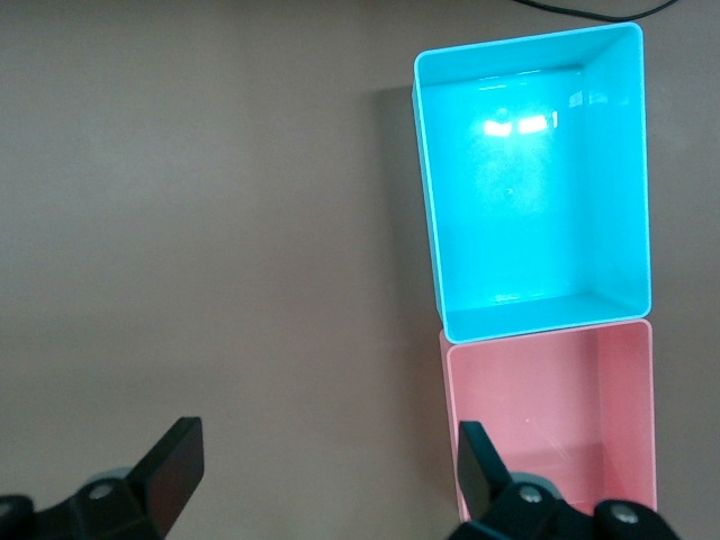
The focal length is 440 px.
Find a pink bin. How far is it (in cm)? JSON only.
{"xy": [560, 399], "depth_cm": 62.2}
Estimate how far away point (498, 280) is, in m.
0.594
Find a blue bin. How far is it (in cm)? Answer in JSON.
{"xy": [531, 123], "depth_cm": 56.3}
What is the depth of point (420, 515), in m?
0.645
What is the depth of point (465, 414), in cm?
62.3
